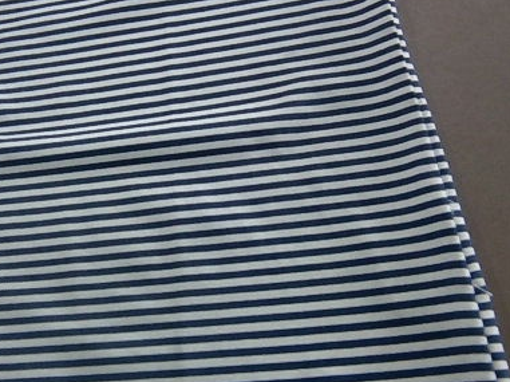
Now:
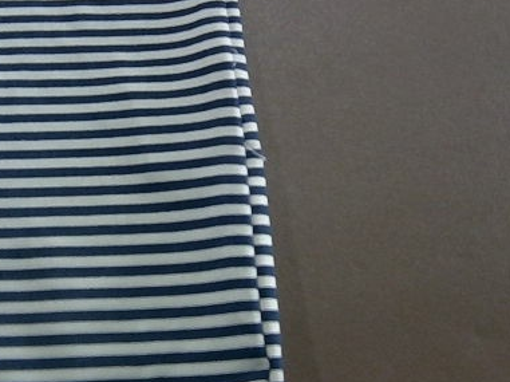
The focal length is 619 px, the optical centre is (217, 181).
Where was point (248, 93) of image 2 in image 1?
[467, 236]
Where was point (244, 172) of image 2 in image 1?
[475, 307]
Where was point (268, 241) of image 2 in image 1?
[505, 366]
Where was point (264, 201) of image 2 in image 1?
[496, 331]
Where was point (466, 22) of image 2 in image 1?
out of view
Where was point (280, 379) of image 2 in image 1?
out of view
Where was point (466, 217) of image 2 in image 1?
out of view
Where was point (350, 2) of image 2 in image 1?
out of view
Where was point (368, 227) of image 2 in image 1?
out of view
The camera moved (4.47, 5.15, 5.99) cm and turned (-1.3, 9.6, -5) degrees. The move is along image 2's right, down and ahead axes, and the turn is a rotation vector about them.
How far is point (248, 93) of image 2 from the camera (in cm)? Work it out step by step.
In image 1: (467, 236)
Lens distortion: small
Without the rotation = (467, 236) rotated by (1.3, -9.6, 5) degrees = (348, 236)
Disparity in y = 236 - 93 = 143 px
Pixels from centre = 236 - 181 = 55 px
Depth = (focal length × move down - pixels from centre × move ahead) / disparity = (619 × 5.15 - 55 × 5.99) / 143 = (3187.85 - 329.45) / 143 = 2858.4 / 143 = 20.0 cm
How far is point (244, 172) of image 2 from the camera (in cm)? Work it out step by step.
In image 1: (475, 307)
Lens distortion: small
Without the rotation = (475, 307) rotated by (1.3, -9.6, 5) degrees = (349, 303)
Disparity in y = 303 - 172 = 131 px
Pixels from centre = 303 - 181 = 122 px
Depth = (focal length × move down - pixels from centre × move ahead) / disparity = (619 × 5.15 - 122 × 5.99) / 131 = (3187.85 - 730.78) / 131 = 2457.07 / 131 = 18.8 cm
